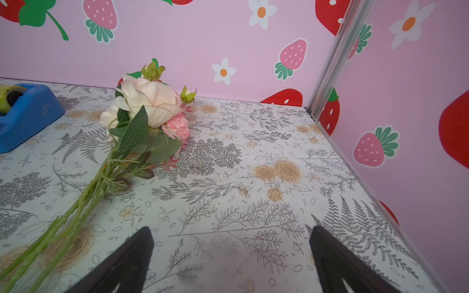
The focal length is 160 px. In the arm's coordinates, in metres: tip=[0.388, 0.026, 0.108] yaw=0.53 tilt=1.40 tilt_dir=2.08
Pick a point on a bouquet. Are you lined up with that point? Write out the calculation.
Bouquet: pixel (145, 122)
Going straight down, the gripper lands at: (220, 292)
Gap right in the picture ≈ -0.103 m
Gap up in the picture ≈ 0.123 m
Picture right, in the arm's axes = (cos(yaw), sin(yaw)) = (cos(0.53), sin(0.53)) = (0.863, 0.506)
Picture up, in the arm's axes = (-sin(yaw), cos(yaw)) = (-0.506, 0.863)
Move = gap right * picture right + gap up * picture up = -0.103 * (0.863, 0.506) + 0.123 * (-0.506, 0.863) = (-0.151, 0.054) m
New position = tip + move = (0.388, 0.026) + (-0.151, 0.054) = (0.237, 0.080) m
Length of the move = sqrt((-0.151)^2 + 0.054^2) = 0.160 m
Lined up (within 0.02 m)? 0.160 >= 0.02, so no
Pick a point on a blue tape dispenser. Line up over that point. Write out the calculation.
Blue tape dispenser: pixel (44, 109)
Going straight down, the gripper lands at: (220, 292)
Gap right in the picture ≈ -0.317 m
Gap up in the picture ≈ 0.209 m
Picture right, in the arm's axes = (cos(yaw), sin(yaw)) = (cos(0.53), sin(0.53)) = (0.863, 0.506)
Picture up, in the arm's axes = (-sin(yaw), cos(yaw)) = (-0.506, 0.863)
Move = gap right * picture right + gap up * picture up = -0.317 * (0.863, 0.506) + 0.209 * (-0.506, 0.863) = (-0.379, 0.020) m
New position = tip + move = (0.388, 0.026) + (-0.379, 0.020) = (0.009, 0.046) m
Length of the move = sqrt((-0.379)^2 + 0.020^2) = 0.380 m
Lined up already (within 0.02 m)? 0.380 >= 0.02, so no
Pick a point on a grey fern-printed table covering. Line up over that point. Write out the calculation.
Grey fern-printed table covering: pixel (258, 180)
Going straight down, the gripper lands at: (220, 292)
Gap right in the picture ≈ 0.050 m
Gap up in the picture ≈ 0.126 m
Picture right, in the arm's axes = (cos(yaw), sin(yaw)) = (cos(0.53), sin(0.53)) = (0.863, 0.506)
Picture up, in the arm's axes = (-sin(yaw), cos(yaw)) = (-0.506, 0.863)
Move = gap right * picture right + gap up * picture up = 0.050 * (0.863, 0.506) + 0.126 * (-0.506, 0.863) = (-0.021, 0.134) m
New position = tip + move = (0.388, 0.026) + (-0.021, 0.134) = (0.367, 0.160) m
Length of the move = sqrt((-0.021)^2 + 0.134^2) = 0.136 m
Lined up already (within 0.02 m)? 0.136 >= 0.02, so no
